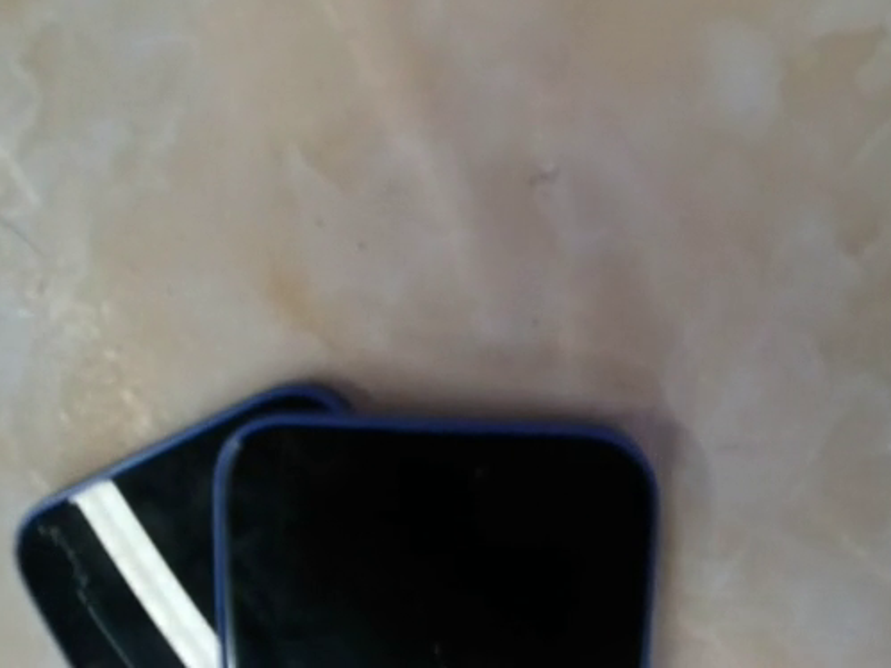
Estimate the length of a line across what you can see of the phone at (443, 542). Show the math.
Real span ≈ 7.1 cm
Edges: (216, 542), (654, 542)
Apparent span = 654 - 216 = 438 px
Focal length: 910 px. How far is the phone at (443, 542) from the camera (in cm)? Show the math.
Depth = focal length * real span / apparent span = 910 * 7.1 / 438 = 14.8 cm
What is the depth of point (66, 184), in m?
0.153
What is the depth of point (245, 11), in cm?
15.1
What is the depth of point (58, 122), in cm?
15.3
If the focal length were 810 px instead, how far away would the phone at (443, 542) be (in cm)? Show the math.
Depth = focal length * real span / apparent span = 810 * 7.1 / 438 = 13.1 cm
